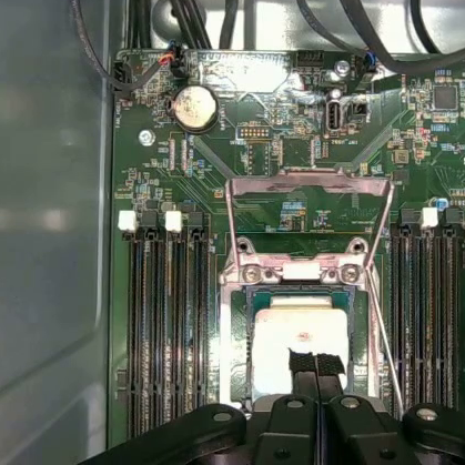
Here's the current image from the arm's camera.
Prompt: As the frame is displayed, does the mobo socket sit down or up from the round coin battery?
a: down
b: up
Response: a

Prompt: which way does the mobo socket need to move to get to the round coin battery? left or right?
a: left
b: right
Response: a

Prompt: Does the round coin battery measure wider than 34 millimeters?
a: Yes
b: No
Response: b

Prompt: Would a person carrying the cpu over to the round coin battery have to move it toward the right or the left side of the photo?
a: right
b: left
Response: b

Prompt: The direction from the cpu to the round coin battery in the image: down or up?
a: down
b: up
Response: b

